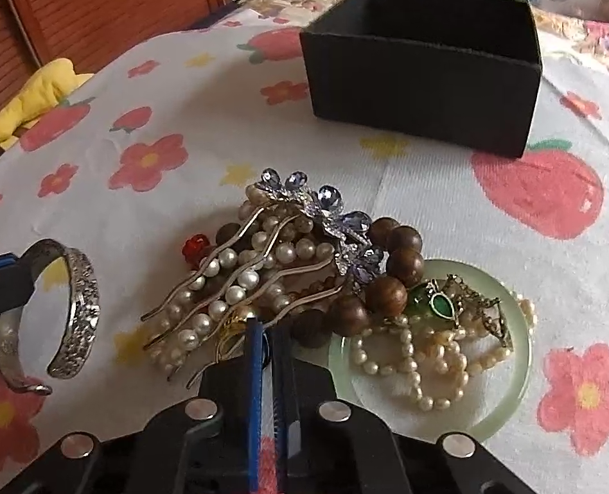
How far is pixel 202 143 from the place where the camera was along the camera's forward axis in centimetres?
23.2

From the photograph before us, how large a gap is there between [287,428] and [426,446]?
0.030 meters

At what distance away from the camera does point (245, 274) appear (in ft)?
0.460

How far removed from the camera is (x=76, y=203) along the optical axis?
0.700ft

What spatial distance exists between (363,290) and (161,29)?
116.8 cm

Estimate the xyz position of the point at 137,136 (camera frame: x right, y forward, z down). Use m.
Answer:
(-0.115, 0.251, -0.077)

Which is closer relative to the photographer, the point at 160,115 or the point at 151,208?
the point at 151,208

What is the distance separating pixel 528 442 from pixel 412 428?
43mm

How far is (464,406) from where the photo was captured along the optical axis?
0.118m

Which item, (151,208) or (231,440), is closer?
(231,440)

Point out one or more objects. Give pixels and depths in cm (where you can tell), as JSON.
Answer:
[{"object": "pale green dish", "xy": [512, 379], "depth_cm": 11.5}, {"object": "silver cuff bracelet", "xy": [56, 315]}, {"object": "black box", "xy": [423, 84], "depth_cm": 18.1}]

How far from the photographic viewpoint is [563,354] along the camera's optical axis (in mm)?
123

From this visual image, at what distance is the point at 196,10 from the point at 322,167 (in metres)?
1.210

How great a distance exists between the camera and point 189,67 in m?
0.316

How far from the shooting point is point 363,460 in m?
0.065

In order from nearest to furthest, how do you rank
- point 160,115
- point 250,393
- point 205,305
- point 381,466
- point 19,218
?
point 381,466 < point 250,393 < point 205,305 < point 19,218 < point 160,115

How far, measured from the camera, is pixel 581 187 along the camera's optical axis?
172 mm

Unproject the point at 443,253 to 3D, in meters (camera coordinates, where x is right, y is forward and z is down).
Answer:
(0.059, 0.160, 0.003)
